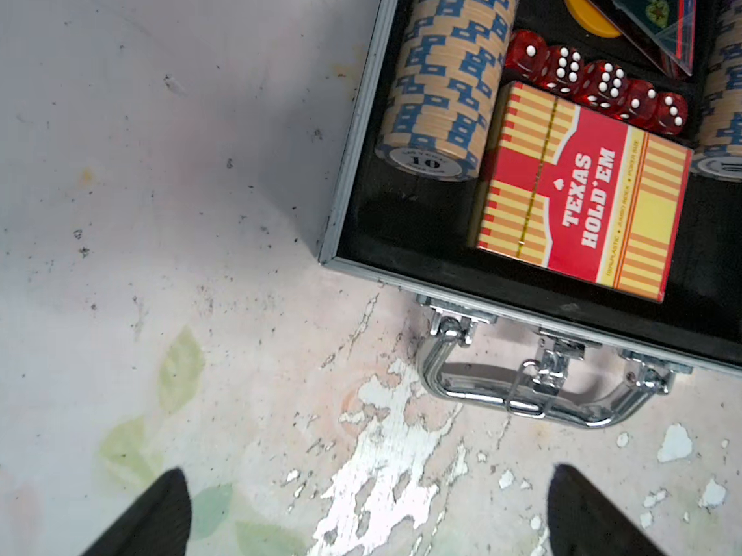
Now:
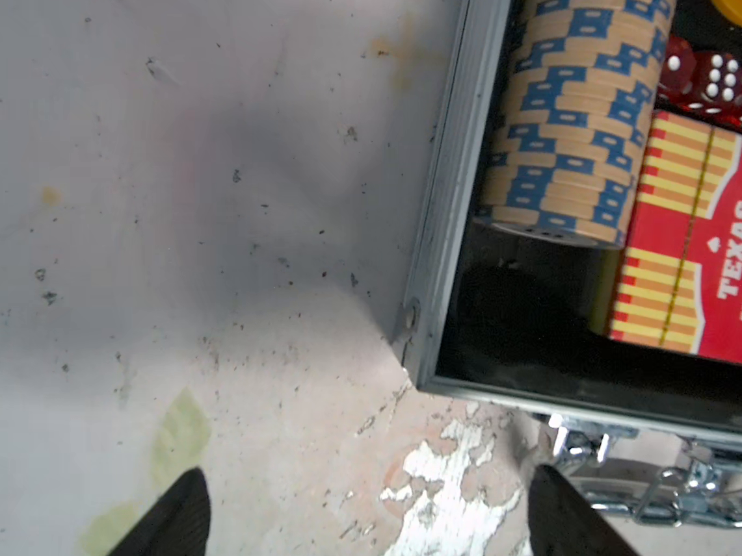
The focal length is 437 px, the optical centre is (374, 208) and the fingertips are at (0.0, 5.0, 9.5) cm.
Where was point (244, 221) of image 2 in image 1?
[234, 198]
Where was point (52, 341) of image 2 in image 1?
[84, 285]
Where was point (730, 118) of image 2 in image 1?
[580, 97]
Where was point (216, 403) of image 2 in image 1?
[210, 339]
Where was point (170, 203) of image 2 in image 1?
[178, 182]
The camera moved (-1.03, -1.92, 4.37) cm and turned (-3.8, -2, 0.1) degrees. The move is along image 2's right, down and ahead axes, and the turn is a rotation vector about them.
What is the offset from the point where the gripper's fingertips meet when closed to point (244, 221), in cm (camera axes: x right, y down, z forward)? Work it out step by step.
Match in image 1: (234, 198)
Lens distortion: small
Without the rotation = (234, 198) rotated by (3.8, 2, -0.1) degrees = (250, 169)
Parallax in y = 169 - 221 = -52 px
Pixels from centre = 169 - 208 = -39 px
Depth = (focal length * move down - pixels from centre * move ahead) / parallax = (437 * (-1.92) - (-39) * 4.37) / (-52) = (-839.04 - (-170.43)) / (-52) = -668.61 / (-52) = 12.9 cm
Right of the camera = (x - centre x) * depth / focal length = (244 - 374) * 12.9 / 437 = -3.8 cm
Down from the camera = (y - centre y) * depth / focal length = (221 - 208) * 12.9 / 437 = 0.4 cm
From the fingertips = (right, down, depth) - fingertips = (-3.8, 0.4, 12.9) - (0.0, 5.0, 9.5) = (-3.8, -4.6, 3.4) cm
Between the fingers? no
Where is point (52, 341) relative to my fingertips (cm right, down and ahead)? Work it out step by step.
Match in image 1: (84, 285)
Lens distortion: small
Without the rotation = (84, 285) rotated by (3.8, 2, -0.1) degrees = (108, 255)
Parallax in y = 255 - 341 = -86 px
Pixels from centre = 255 - 208 = 47 px
Depth = (focal length * move down - pixels from centre * move ahead) / parallax = (437 * (-1.92) - 47 * 4.37) / (-86) = (-839.04 - 205.39) / (-86) = -1044.43 / (-86) = 12.1 cm
Right of the camera ~ -8.9 cm
Down from the camera ~ 3.4 cm
From the fingertips = (right, down, depth) - fingertips = (-8.9, 3.4, 12.1) - (0.0, 5.0, 9.5) = (-8.9, -1.6, 2.6) cm
Between the fingers? no
